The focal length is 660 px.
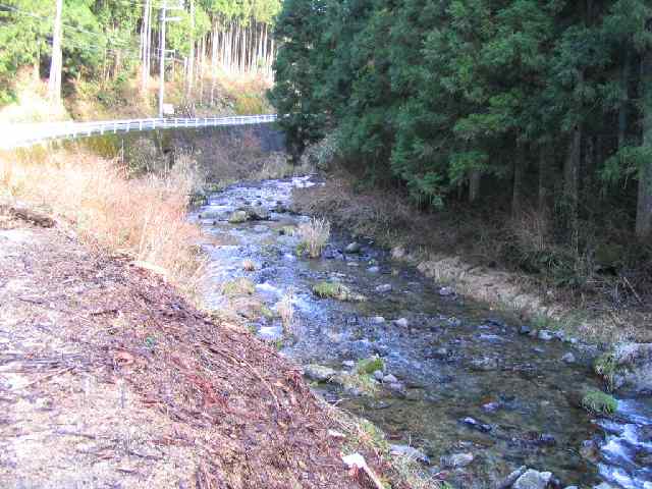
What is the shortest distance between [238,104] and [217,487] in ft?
183

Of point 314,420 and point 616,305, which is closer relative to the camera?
point 314,420

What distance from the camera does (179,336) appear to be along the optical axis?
5.29 m

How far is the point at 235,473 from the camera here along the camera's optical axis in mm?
3613

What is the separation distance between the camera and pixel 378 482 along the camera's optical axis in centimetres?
444

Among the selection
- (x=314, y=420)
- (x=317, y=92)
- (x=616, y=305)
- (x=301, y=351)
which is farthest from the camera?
(x=317, y=92)

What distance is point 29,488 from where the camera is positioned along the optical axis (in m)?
3.01

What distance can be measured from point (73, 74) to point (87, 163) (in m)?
31.0

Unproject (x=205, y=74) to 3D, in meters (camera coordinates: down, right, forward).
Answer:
(-15.08, -10.74, 58.59)

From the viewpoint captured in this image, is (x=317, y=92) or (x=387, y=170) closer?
(x=387, y=170)

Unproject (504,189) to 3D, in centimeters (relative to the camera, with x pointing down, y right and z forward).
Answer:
(-145, 475, 1752)

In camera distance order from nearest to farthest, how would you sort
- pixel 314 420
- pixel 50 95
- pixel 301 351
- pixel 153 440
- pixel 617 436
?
pixel 153 440 < pixel 314 420 < pixel 617 436 < pixel 301 351 < pixel 50 95

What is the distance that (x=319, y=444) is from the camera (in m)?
4.53

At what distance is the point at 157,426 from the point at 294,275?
1083 cm

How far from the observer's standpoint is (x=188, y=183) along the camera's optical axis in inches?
853

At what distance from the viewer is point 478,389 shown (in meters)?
8.77

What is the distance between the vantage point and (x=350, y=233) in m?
20.4

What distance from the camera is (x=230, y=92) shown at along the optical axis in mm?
58156

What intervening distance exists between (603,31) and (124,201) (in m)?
8.45

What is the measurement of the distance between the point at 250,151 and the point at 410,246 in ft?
73.7

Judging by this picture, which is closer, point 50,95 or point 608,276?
point 608,276

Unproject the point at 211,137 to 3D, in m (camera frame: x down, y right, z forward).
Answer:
(-5.87, -6.26, 36.00)

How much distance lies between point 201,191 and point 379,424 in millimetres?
20272
